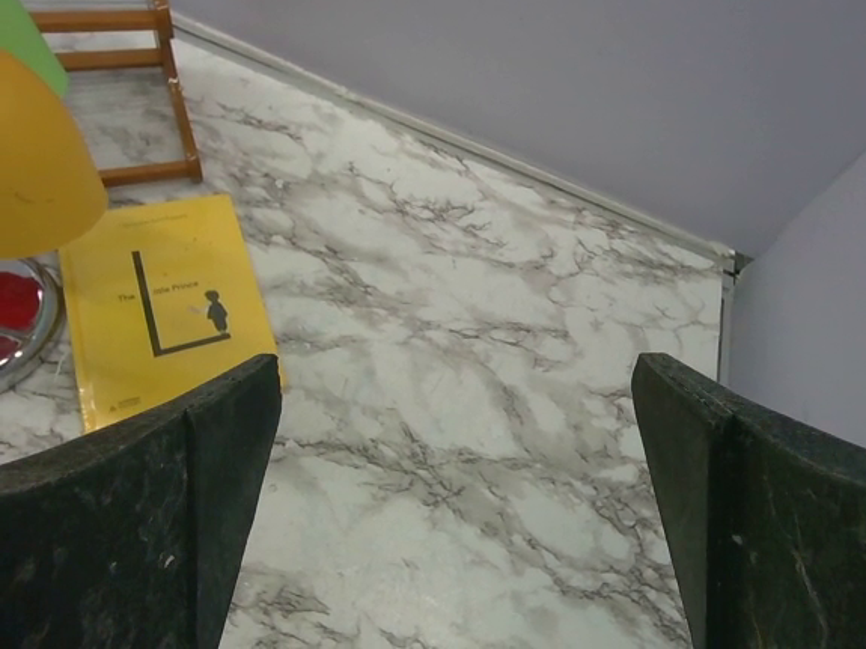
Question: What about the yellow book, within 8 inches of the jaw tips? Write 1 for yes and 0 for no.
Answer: 0

